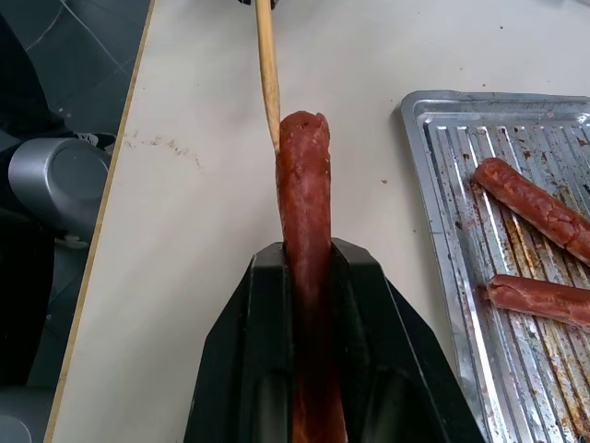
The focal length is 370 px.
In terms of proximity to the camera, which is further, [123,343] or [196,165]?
[196,165]

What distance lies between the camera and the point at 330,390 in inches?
3.09

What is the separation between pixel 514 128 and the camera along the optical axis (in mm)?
222

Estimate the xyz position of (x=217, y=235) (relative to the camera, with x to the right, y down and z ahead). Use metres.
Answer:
(-0.038, 0.008, 0.192)

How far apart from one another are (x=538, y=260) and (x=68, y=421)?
0.761 feet

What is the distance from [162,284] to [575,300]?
7.62 inches

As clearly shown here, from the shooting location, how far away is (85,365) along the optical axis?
160 mm

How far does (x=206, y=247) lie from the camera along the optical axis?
0.189 metres

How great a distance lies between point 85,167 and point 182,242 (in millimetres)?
224

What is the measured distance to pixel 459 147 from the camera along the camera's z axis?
0.703ft

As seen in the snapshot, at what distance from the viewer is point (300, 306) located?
0.081 m

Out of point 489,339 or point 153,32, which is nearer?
point 489,339

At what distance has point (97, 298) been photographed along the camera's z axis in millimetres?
173

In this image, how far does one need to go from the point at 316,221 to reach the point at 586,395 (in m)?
0.163

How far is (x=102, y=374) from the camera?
0.522 ft

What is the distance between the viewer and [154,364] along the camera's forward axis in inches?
6.43

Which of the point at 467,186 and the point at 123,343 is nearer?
the point at 123,343

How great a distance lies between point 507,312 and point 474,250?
33mm

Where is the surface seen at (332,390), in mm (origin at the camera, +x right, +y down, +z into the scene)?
(9, 37, 78)

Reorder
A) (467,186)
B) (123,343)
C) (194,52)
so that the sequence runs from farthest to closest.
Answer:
(194,52)
(467,186)
(123,343)

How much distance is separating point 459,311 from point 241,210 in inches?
4.75

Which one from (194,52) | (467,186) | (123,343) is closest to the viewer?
(123,343)

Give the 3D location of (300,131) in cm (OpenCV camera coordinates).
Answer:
(0.3, -2.3, 9.3)
